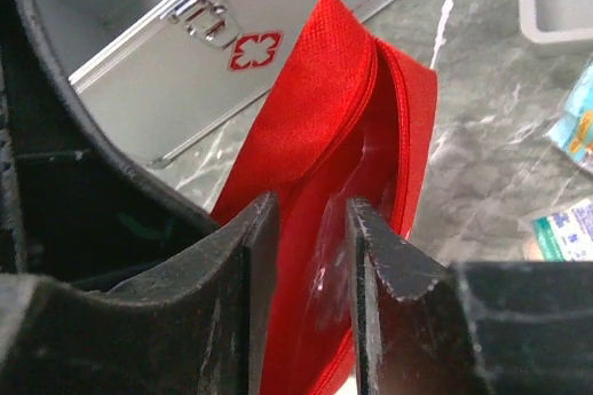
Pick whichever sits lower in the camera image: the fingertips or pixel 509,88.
The fingertips.

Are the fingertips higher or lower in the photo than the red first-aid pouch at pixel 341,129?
Lower.

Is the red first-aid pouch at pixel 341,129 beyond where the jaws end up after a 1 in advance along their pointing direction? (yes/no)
No.

